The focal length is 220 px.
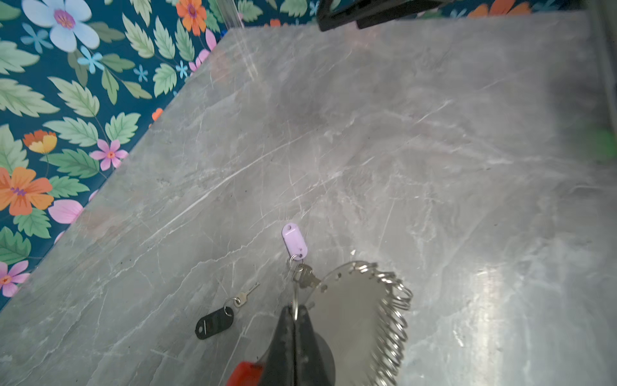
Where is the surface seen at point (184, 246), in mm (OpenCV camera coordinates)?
(-157, 68, 306)

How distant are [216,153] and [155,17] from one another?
0.346 m

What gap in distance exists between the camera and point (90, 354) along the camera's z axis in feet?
0.873

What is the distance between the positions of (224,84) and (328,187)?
13.63 inches

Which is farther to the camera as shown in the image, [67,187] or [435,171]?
[67,187]

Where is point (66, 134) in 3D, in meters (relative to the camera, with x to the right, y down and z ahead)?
(-0.407, -0.102, 0.382)

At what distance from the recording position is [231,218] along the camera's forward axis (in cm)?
30.9

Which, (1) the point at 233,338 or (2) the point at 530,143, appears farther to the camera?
(2) the point at 530,143

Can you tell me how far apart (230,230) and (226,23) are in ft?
2.005

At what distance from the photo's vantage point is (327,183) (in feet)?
0.979

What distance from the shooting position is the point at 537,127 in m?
0.265

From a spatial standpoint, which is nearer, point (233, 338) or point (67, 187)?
point (233, 338)

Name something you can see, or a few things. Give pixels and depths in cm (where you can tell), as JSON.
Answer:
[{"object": "keyring", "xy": [390, 307]}, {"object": "black key tag", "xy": [214, 323], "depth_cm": 24.6}, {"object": "lilac key tag", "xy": [294, 240], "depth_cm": 27.1}]

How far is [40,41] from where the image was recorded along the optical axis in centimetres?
33.5

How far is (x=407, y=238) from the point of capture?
24.1 cm

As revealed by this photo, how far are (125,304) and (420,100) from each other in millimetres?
498

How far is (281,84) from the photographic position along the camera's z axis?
0.427m

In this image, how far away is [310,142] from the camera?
1.114 feet
